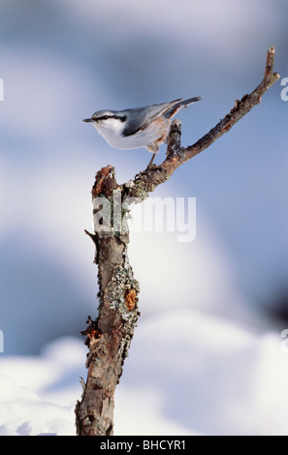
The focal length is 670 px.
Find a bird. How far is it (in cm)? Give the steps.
Position in the image: (139, 125)
Opposite edges: (99, 133), (201, 99)
Size in pixels = sqrt((201 - 99)^2 + (133 - 99)^2) = 108 px
Physical size: about 11.3 cm
Depth = focal length * physical size / size in pixels = 670 * 11.3 / 108 = 70.1 cm
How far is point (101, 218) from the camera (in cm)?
63.5
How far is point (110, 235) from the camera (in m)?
0.64
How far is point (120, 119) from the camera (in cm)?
69.6
